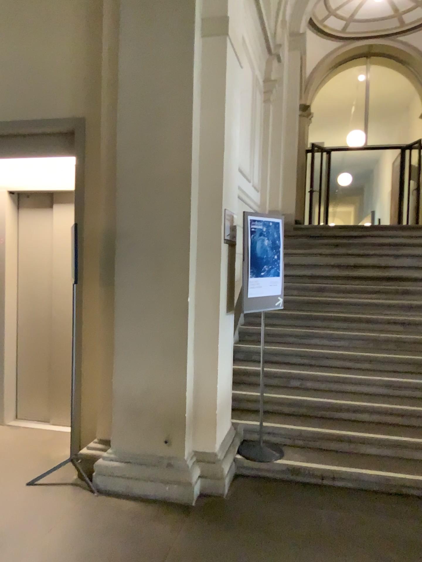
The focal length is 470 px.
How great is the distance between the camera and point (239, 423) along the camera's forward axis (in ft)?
12.7

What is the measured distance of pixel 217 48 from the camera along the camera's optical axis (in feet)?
10.4

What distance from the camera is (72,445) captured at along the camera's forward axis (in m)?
3.74

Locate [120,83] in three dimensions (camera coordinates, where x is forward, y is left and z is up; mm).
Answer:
(3217, 615, 1321)

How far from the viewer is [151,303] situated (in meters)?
3.15

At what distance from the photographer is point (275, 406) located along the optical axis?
13.0ft

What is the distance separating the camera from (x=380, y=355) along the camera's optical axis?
172 inches

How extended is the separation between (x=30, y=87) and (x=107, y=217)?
1.46 m

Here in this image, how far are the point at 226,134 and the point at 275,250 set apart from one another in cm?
98

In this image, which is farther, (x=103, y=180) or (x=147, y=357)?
(x=103, y=180)

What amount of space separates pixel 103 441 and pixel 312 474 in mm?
1508

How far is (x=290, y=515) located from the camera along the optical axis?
289cm

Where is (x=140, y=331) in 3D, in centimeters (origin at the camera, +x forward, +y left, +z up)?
(317, 47, -39)

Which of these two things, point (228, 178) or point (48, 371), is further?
point (48, 371)

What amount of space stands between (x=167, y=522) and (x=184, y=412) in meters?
0.65

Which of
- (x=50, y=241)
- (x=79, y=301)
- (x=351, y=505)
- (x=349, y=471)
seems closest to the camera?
(x=351, y=505)

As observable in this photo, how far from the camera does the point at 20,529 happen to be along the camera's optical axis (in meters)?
2.68

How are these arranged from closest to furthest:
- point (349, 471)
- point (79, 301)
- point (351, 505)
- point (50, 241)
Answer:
1. point (351, 505)
2. point (349, 471)
3. point (79, 301)
4. point (50, 241)

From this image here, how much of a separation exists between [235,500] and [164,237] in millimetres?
1795

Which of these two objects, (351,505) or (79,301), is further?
(79,301)

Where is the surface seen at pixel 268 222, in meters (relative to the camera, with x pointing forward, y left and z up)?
(3.58, -0.45, 0.41)

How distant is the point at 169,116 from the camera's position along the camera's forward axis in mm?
3080

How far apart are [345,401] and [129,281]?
2.11m
